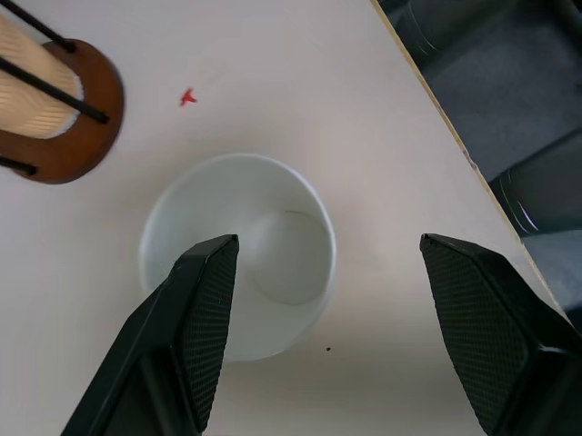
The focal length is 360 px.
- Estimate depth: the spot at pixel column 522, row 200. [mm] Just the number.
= 414
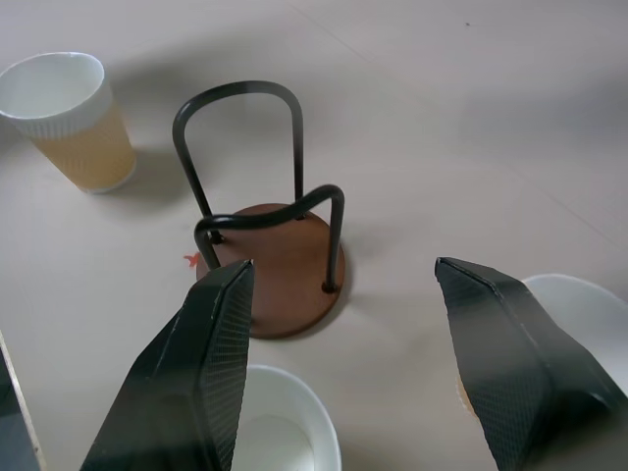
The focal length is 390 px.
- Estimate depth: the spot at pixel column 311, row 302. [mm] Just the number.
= 266
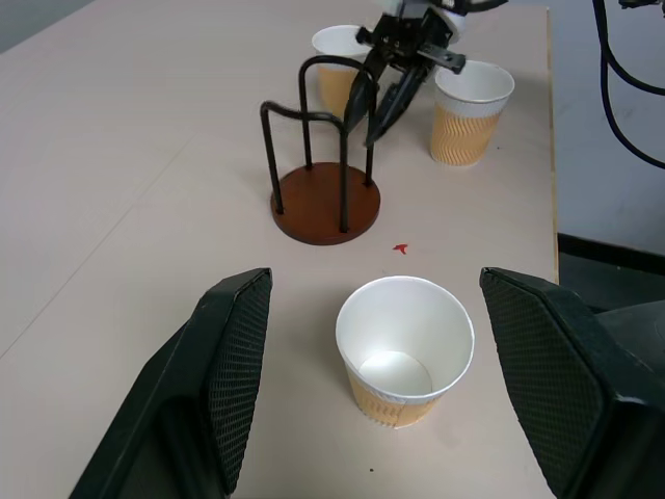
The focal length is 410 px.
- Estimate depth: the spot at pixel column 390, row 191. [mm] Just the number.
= 418
